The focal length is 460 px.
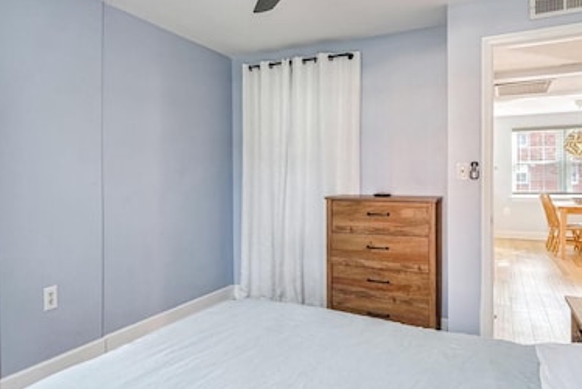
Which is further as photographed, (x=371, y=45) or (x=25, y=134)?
(x=371, y=45)

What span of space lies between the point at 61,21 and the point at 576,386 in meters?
2.77

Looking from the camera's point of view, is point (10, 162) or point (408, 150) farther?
point (408, 150)

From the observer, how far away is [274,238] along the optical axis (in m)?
4.05

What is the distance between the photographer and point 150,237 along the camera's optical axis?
3290mm

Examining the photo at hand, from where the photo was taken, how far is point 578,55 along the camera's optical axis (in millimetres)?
4163

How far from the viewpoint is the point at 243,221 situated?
4.12 m

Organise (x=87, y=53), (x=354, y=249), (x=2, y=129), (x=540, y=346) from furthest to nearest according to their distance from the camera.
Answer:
1. (x=354, y=249)
2. (x=87, y=53)
3. (x=2, y=129)
4. (x=540, y=346)

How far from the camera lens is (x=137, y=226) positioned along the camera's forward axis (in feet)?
10.4

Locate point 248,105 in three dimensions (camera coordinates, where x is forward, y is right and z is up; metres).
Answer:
(4.10, -0.40, 0.81)

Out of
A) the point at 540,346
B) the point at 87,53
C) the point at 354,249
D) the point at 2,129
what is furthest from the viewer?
the point at 354,249

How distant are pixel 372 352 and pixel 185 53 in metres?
2.84

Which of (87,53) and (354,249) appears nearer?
(87,53)

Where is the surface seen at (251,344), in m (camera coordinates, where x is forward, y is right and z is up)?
(1.61, -0.14, -0.51)

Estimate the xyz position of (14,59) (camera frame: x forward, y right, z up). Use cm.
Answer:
(220, -144, 70)

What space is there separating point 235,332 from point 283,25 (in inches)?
96.0

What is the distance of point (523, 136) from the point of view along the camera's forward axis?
9134 mm

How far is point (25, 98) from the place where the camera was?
227 cm

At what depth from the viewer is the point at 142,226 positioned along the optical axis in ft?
10.5

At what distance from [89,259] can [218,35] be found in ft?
6.49

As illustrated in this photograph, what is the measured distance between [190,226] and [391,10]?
221 cm

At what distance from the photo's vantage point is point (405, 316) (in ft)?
11.0

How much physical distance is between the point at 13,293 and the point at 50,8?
1578 millimetres
